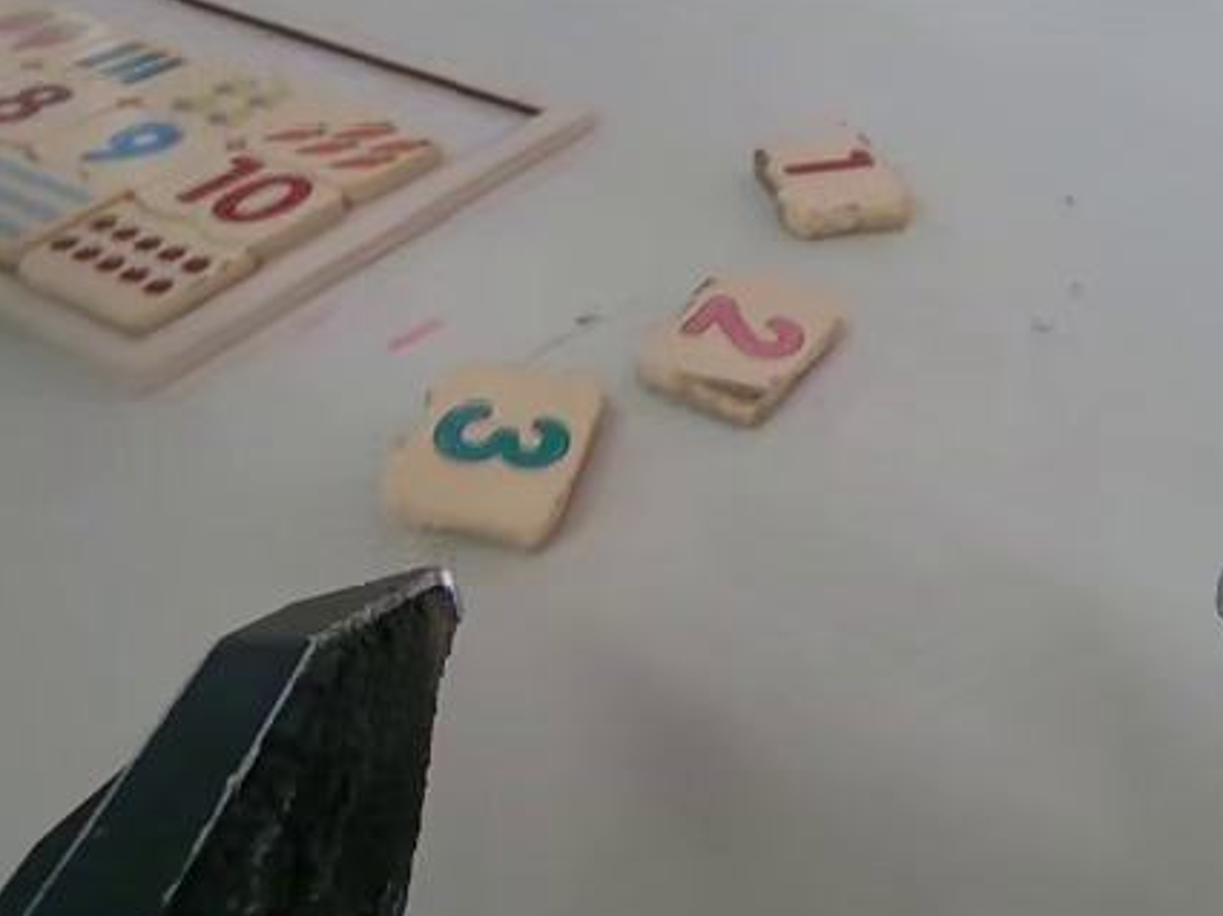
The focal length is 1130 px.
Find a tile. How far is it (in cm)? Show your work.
Location: (492, 460)
Edge pixels: (414, 434), (580, 468)
Size in the image = √((580 − 414)² + (468 − 434)²) = 169 px
Real size ≈ 2.7 cm
Depth = focal length × real size / size in the image = 1130 × 2.7 / 169 = 18.1 cm
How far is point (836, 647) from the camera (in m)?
0.151
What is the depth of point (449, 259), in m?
0.219
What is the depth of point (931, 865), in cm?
12.6
